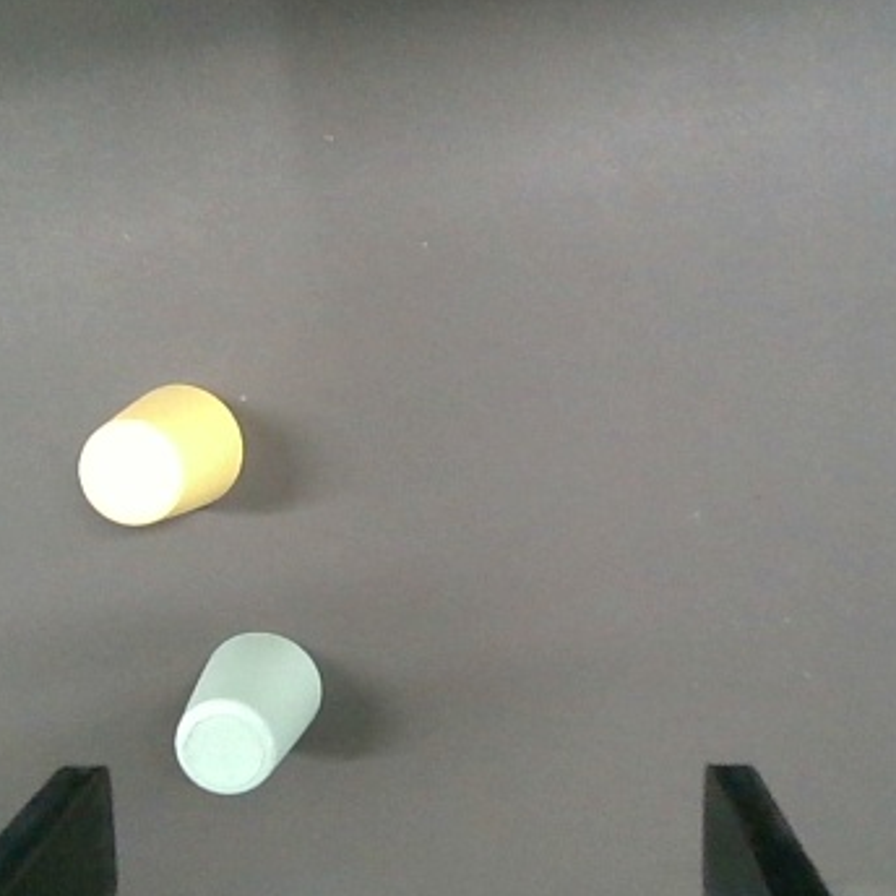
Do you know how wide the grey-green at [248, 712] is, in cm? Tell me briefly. A gripper closing on the grey-green at [248, 712] needs an opening of about 6.7 centimetres.
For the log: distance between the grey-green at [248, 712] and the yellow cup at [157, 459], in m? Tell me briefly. From the grey-green at [248, 712] to the yellow cup at [157, 459] it is 0.144 metres.
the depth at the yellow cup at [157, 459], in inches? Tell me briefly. Along the camera's viewing axis, the yellow cup at [157, 459] is 20.7 inches out.
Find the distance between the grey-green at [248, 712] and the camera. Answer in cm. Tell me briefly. The distance between the lens and the grey-green at [248, 712] is 54.3 centimetres.
